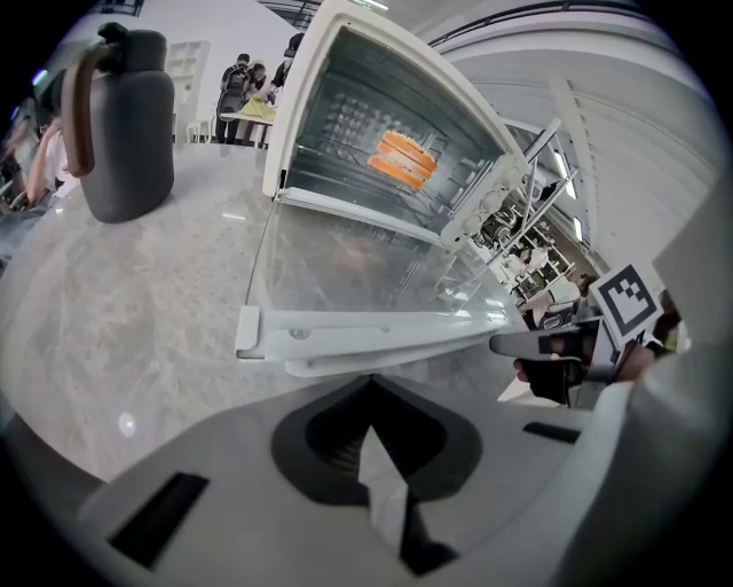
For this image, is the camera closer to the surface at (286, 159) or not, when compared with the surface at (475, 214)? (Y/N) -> Y
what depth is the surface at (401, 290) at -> 23.2 cm
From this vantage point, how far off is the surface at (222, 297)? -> 11.7 cm
